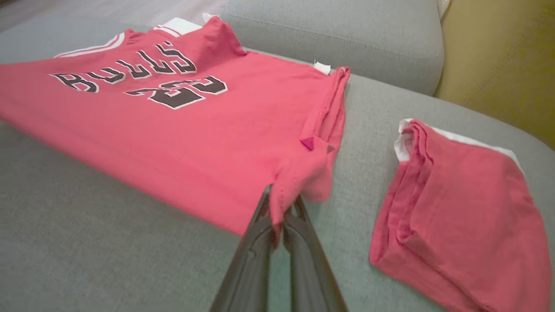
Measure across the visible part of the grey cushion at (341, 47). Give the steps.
Physical span ≈ 44.4 cm
Endpoints: (251, 47), (442, 47)
Span in the image = 442 − 251 = 191 px
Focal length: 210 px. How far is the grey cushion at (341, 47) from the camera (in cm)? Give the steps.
Distance = focal length × physical span / span in the image = 210 × 44.4 / 191 = 48.8 cm
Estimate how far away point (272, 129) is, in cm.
22.5
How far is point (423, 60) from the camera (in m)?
0.455
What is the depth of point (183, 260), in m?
0.178
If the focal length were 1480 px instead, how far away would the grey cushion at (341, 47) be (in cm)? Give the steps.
Distance = focal length × physical span / span in the image = 1480 × 44.4 / 191 = 344.0 cm
